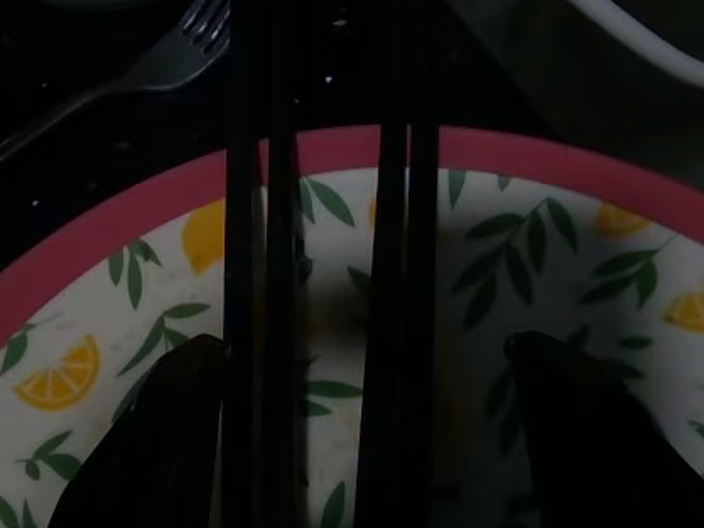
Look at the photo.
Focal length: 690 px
Which sits closer to the camera, pixel (x=9, y=339) or the metal fork at (x=154, y=54), in this frame? Answer: Pixel (x=9, y=339).
What is the depth value of pixel (x=201, y=164)? Answer: 6.4 in.
What's the camera depth reading for pixel (x=98, y=253)? Answer: 6.0 in.
Measure pixel (x=9, y=339) to the metal fork at (x=154, y=54), straight line. Answer: 4.1 in.
How far back from the lens is pixel (x=569, y=338)? Answer: 5.6 in.
From where this photo was taken, how far away is pixel (x=691, y=348)? Answer: 5.4 in.
the camera and pixel (x=335, y=410) more than 9 in apart? Answer: No.
Give the depth of pixel (x=32, y=436) relative to the camera. Answer: 5.3 in.
